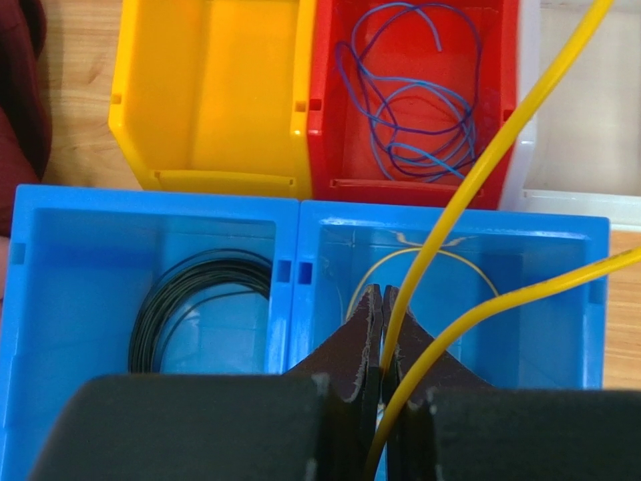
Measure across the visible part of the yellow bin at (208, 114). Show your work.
Physical size ~ 12.0 cm
Edges: (111, 94), (307, 99)
Apparent size = sqrt((307 - 111)**2 + (99 - 94)**2) = 196 px
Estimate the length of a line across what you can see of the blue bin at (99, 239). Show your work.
Physical size ~ 15.0 cm
Edges: (2, 328), (285, 350)
Apparent size = sqrt((285 - 2)**2 + (350 - 328)**2) = 284 px
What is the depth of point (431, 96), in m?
0.326
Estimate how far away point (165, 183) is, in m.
0.293
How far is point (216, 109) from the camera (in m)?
0.335
